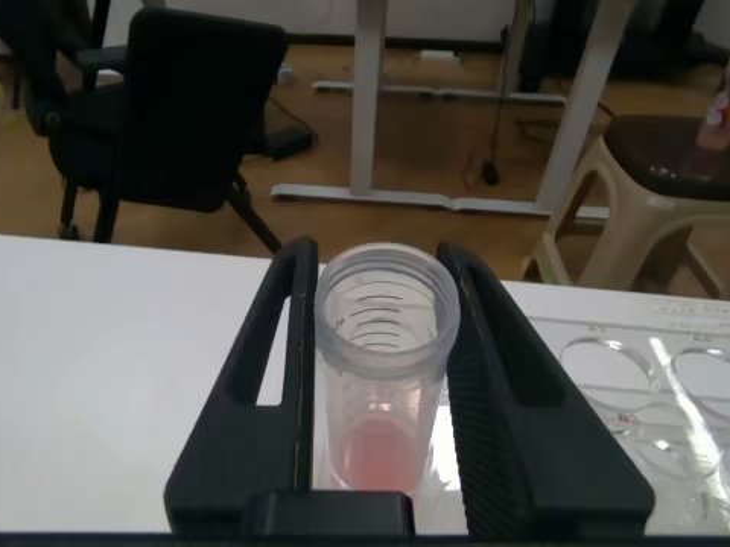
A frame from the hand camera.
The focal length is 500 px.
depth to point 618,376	6.9 inches.
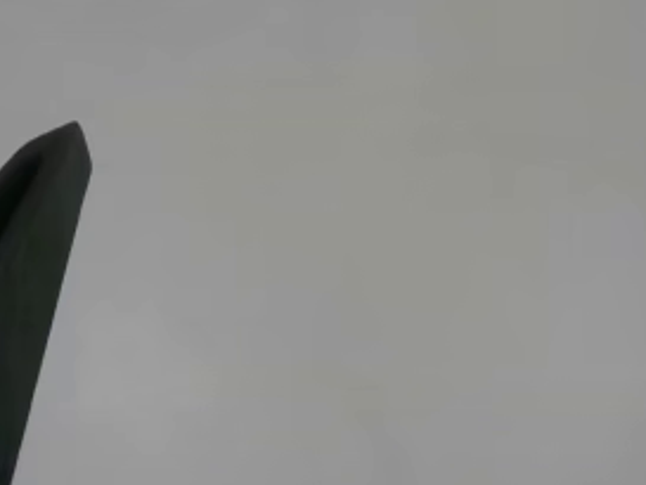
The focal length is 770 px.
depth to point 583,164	13.2 inches.
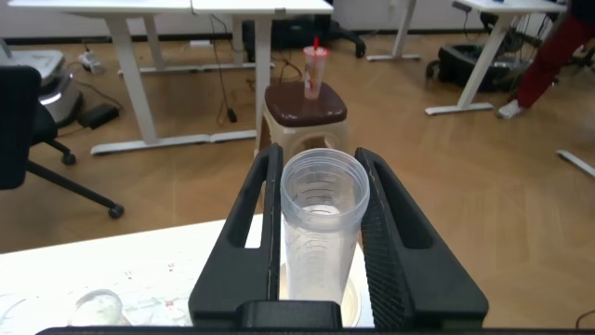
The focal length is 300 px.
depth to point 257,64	56.3 inches.
